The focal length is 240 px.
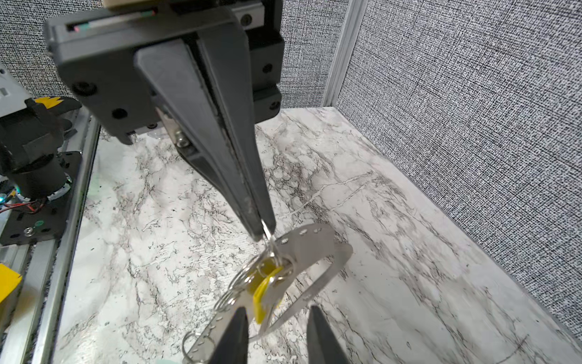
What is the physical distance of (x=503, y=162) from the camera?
0.496 metres

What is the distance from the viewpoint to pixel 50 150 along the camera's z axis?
1.077 ft

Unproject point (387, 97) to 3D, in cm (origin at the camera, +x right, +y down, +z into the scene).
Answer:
(28.1, -23.1, 71.4)

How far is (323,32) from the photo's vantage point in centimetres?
77.1

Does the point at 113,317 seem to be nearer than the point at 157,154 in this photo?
Yes

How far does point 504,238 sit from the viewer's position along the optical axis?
1.653 ft

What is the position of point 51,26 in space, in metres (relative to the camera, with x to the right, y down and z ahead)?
(-0.092, -0.056, 0.086)

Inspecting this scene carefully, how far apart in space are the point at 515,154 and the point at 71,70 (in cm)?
64.5

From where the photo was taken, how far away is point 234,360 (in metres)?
0.067

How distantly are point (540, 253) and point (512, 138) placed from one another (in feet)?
0.674

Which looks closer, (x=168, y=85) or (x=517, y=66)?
(x=168, y=85)

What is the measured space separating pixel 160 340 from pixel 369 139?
0.704 meters

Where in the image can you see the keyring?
(311,244)

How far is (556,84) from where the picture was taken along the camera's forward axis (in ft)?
1.386

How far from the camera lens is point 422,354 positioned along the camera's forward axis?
336 millimetres

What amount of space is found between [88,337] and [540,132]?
0.752m

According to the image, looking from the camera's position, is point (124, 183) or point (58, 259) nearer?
point (58, 259)

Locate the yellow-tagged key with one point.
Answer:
(259, 295)

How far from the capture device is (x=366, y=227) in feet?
1.585
